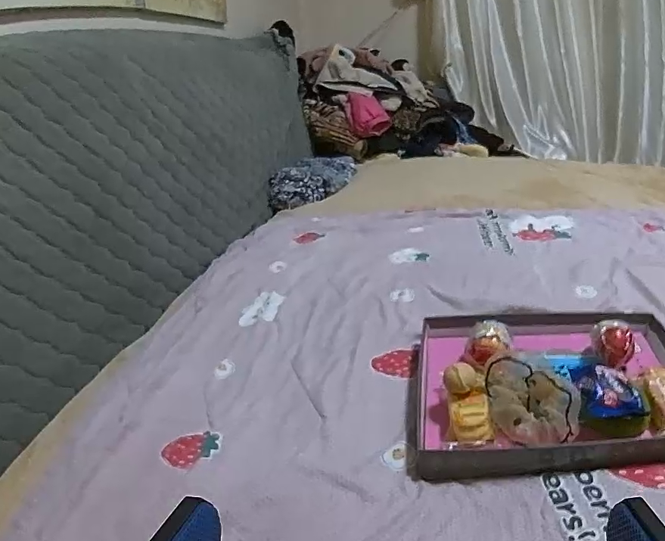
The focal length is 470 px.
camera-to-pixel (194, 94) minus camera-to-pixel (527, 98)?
-126.9 centimeters
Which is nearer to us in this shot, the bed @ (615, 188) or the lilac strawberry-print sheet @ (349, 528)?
The lilac strawberry-print sheet
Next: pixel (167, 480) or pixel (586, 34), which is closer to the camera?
Pixel (167, 480)
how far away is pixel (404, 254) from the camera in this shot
82.8 centimeters
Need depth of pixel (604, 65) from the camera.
225.2 centimeters
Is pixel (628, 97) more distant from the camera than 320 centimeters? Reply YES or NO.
NO
